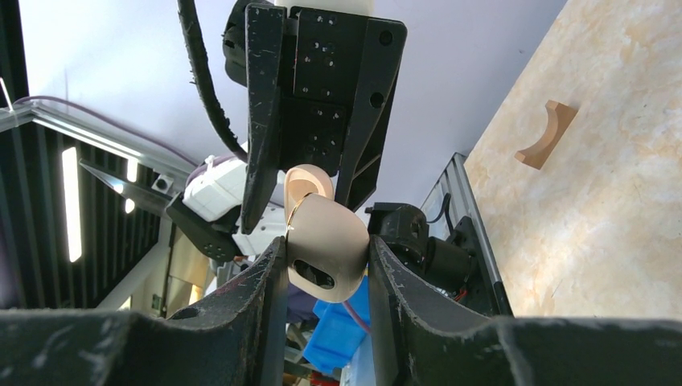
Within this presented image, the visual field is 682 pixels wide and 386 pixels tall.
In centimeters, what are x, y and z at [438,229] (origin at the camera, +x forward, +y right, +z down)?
(63.9, 17.9, 6.3)

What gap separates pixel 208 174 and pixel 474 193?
40.2 cm

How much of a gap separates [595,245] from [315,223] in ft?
0.916

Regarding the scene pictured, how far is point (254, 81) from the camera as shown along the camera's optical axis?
187 millimetres

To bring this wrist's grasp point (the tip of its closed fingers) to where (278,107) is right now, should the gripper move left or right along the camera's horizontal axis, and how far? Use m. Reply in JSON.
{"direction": "left", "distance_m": 0.030}

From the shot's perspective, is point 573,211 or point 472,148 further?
point 472,148

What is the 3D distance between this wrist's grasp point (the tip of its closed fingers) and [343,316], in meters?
0.688

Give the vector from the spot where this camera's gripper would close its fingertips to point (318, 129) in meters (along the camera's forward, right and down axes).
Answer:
(0.064, -0.010, -0.060)

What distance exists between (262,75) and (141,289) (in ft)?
13.596

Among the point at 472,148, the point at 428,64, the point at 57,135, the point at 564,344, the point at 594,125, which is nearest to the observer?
the point at 564,344

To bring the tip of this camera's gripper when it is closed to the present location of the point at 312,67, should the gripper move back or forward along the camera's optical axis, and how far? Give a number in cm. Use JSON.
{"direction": "forward", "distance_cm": 5.0}

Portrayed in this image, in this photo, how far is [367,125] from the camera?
184mm

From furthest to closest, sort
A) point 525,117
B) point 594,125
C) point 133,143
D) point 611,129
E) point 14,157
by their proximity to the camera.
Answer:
1. point 14,157
2. point 133,143
3. point 525,117
4. point 594,125
5. point 611,129

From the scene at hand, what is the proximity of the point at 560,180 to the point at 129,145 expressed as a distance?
85.4 cm

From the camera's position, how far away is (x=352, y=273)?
5.17 inches

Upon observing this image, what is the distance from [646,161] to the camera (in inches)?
10.83

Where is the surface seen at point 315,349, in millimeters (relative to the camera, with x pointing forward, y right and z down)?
(854, -63, 379)

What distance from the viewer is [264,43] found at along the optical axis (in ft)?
0.617

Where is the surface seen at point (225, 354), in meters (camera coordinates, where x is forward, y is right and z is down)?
(0.054, -0.018, 0.025)

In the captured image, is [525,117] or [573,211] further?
[525,117]

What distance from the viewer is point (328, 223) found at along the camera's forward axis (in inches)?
5.08

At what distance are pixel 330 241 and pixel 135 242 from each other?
422.9cm

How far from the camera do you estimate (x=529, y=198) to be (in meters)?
0.410

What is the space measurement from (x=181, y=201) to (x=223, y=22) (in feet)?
1.236

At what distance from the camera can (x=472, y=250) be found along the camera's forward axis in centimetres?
47.4

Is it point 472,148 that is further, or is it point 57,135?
point 57,135

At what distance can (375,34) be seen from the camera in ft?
0.606
